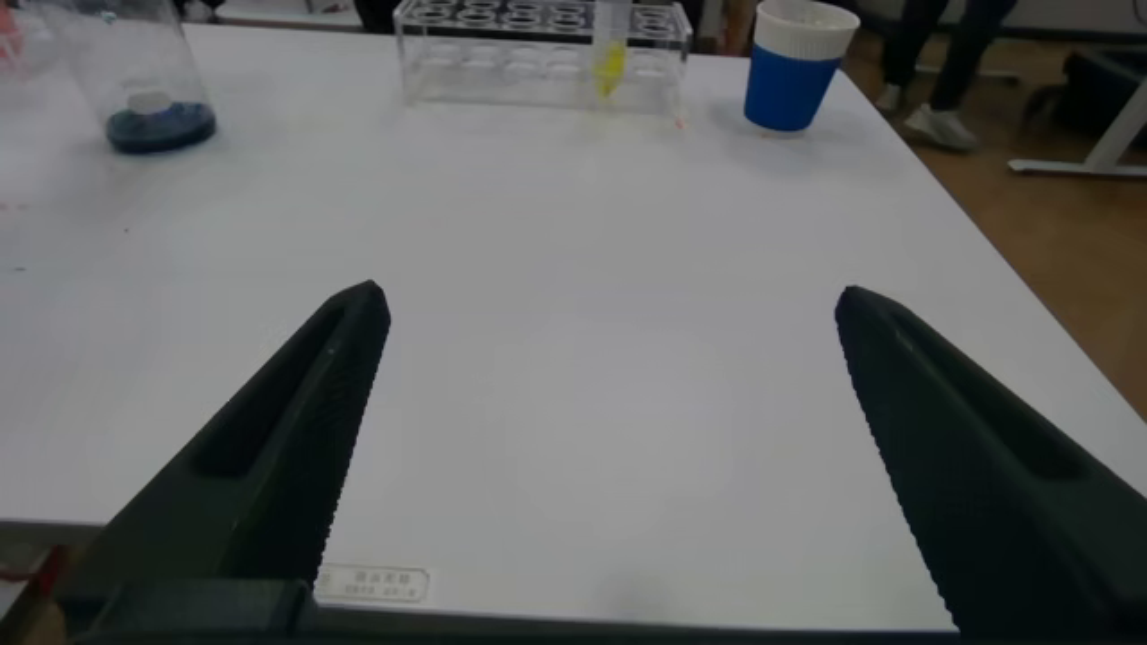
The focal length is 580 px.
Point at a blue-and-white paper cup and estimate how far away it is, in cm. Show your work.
Location: (802, 36)
Edges: (752, 61), (833, 71)
Apparent span = √((833 − 752)² + (71 − 61)²) = 82 px
Physical span ≈ 6.3 cm
Distance = focal length × physical span ÷ apparent span = 580 × 6.3 ÷ 82 = 44.6 cm
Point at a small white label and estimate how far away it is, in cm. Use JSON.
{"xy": [396, 584], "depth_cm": 20.7}
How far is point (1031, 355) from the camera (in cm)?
31.2
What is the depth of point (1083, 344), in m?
1.408
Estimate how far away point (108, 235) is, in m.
0.349
